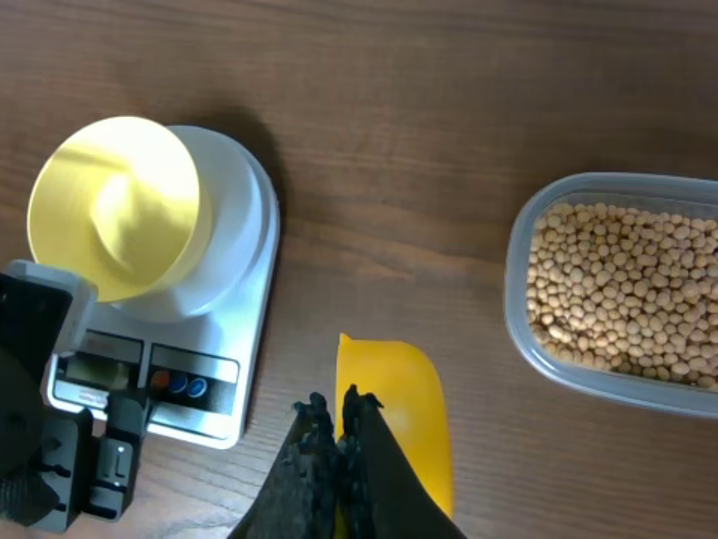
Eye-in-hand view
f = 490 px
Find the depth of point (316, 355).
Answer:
It's 13.5 inches away.
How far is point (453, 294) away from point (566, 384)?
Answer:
About 4.0 inches apart.
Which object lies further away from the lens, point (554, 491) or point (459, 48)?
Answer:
The farther one is point (459, 48).
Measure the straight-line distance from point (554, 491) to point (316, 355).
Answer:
Roughly 6.9 inches.
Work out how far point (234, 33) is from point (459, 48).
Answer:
Around 7.2 inches, point to point.
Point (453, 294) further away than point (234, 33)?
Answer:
No
